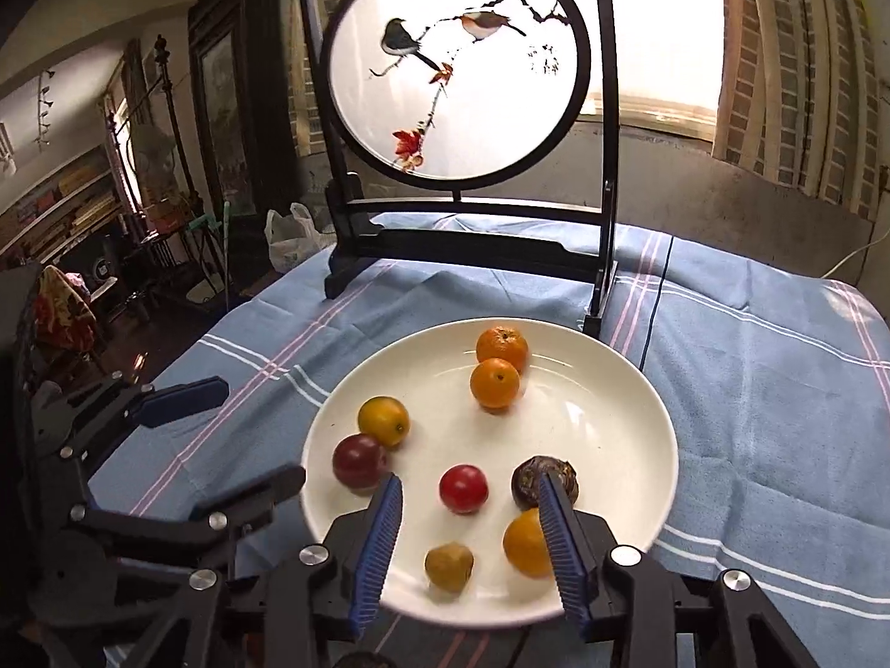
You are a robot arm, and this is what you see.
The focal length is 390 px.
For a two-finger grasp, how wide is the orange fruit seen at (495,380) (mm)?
37 mm
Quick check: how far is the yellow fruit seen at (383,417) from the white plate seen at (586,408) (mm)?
152 mm
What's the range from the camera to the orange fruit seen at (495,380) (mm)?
285 mm
